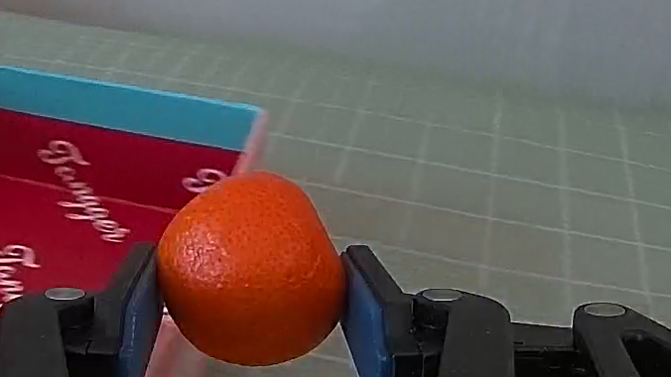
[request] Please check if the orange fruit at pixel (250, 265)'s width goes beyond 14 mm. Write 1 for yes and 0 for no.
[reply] 1
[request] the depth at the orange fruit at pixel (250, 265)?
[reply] 12.3 cm
